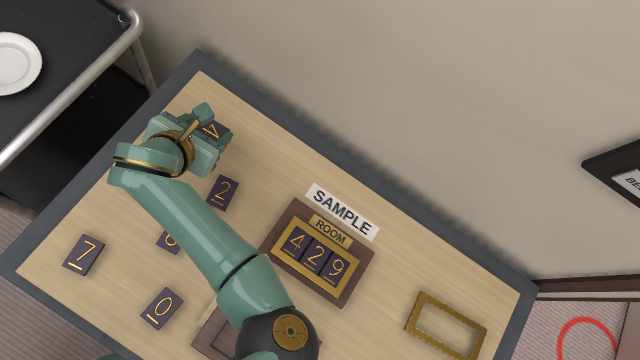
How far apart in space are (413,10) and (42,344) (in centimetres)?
157.2

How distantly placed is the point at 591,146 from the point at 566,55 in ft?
0.47

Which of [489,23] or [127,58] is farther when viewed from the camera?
[127,58]

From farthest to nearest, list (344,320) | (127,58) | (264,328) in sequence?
(127,58) > (344,320) > (264,328)

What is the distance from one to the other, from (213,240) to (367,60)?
340 mm

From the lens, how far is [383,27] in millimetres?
543

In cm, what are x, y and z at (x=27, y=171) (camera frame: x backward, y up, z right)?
(-106.5, 2.2, -75.0)

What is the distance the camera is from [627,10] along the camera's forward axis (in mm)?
363

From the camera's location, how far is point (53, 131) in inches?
43.46

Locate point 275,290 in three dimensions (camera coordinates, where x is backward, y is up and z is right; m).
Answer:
(-0.464, -0.123, -0.050)

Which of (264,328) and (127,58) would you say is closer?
(264,328)

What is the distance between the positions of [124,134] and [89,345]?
3.298 feet

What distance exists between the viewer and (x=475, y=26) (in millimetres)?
463

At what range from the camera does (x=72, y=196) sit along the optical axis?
0.74m

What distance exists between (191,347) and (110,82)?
0.82m

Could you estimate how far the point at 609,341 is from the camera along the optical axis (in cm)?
182.6

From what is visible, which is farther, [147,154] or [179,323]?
[179,323]

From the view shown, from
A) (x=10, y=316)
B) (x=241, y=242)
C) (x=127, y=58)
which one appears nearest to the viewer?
(x=241, y=242)

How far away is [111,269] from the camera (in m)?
0.71

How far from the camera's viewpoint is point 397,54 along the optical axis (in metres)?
0.57

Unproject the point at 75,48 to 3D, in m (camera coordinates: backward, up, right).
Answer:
(-0.819, 0.259, -0.482)

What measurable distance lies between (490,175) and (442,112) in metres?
0.15

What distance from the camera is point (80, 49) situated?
0.82 m
